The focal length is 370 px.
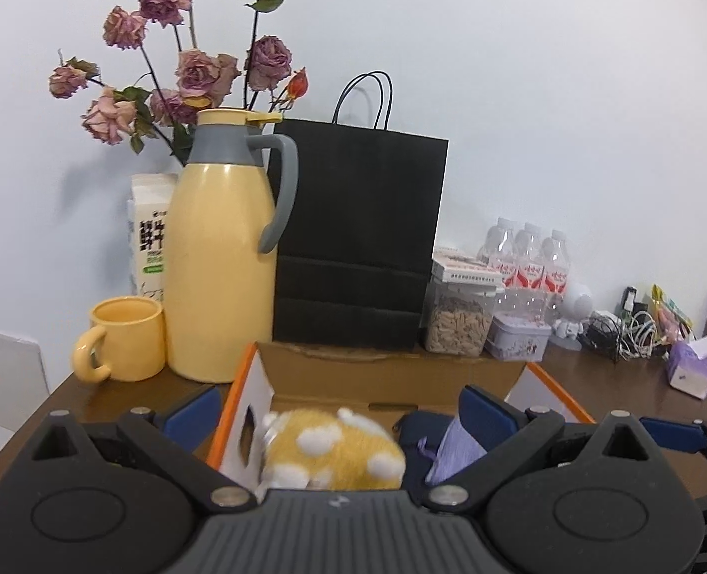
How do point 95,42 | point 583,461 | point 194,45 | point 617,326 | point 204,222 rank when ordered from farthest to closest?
point 617,326, point 95,42, point 194,45, point 204,222, point 583,461

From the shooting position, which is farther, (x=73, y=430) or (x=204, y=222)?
(x=204, y=222)

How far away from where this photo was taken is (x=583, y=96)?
0.60 m

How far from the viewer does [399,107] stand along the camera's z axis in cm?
58.9

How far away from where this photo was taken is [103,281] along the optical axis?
620mm

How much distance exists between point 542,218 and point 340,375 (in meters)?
0.53

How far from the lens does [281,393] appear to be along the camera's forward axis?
39.7 cm

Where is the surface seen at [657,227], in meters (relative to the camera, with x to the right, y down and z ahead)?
(0.759, -0.154, 0.693)

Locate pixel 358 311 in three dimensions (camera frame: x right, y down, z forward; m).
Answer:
(0.007, 0.036, 0.557)

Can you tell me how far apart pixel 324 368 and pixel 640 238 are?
81.3 centimetres

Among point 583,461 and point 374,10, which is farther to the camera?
point 374,10

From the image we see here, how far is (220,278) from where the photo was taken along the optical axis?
381mm

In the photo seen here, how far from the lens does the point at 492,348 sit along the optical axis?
59.5 cm

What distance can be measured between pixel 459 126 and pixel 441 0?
260mm

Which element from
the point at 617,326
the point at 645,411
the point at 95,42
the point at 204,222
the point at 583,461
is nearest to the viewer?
the point at 583,461

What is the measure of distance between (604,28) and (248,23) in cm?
77.1

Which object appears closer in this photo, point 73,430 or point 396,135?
point 73,430

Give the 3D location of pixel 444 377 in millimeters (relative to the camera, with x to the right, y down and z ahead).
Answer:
(105, 103, 411)

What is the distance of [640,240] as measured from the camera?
0.70 meters

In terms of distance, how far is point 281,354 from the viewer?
38.2cm

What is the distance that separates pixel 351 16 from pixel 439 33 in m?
0.16

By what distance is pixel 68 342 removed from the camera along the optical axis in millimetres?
645
